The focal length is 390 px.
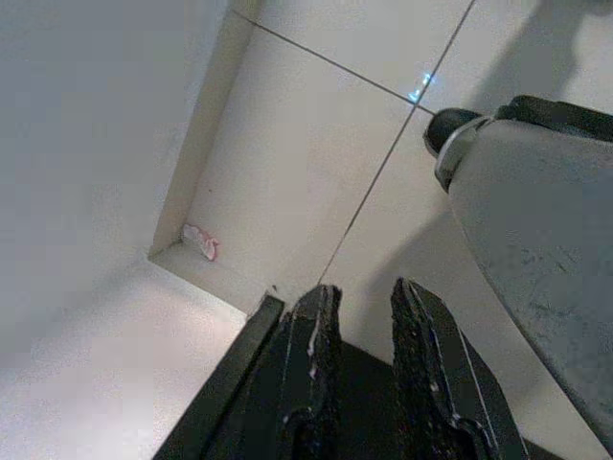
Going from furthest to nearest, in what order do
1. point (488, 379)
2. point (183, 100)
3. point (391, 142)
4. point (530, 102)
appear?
point (391, 142), point (183, 100), point (530, 102), point (488, 379)

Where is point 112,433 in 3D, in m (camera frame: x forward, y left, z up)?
(0.383, 0.196, -0.205)

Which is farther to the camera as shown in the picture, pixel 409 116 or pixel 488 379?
pixel 409 116

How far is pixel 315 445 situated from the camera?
0.066 m

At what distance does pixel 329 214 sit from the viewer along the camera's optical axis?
0.638 m

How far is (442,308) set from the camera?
9.1 cm

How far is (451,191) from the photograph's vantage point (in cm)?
23.2

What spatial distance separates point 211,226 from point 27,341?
0.330 m

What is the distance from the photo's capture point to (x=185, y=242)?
27.75 inches

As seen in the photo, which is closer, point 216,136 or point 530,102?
point 530,102

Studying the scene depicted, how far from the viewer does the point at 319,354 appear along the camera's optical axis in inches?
3.08

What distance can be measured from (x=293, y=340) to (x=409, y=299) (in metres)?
0.031

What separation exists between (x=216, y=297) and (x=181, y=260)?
0.097 m

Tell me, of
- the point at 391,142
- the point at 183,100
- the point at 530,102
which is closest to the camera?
the point at 530,102

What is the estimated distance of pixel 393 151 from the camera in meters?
0.590

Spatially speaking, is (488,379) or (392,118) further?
(392,118)

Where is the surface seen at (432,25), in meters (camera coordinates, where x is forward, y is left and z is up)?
(0.534, -0.172, 0.282)

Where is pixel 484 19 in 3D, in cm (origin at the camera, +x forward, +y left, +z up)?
(51.7, -23.6, 28.1)

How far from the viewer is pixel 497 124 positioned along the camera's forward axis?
0.666 feet

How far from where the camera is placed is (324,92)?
59.2cm

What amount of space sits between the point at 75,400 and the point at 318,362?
0.427 meters

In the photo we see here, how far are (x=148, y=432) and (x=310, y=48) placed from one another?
54.2 centimetres
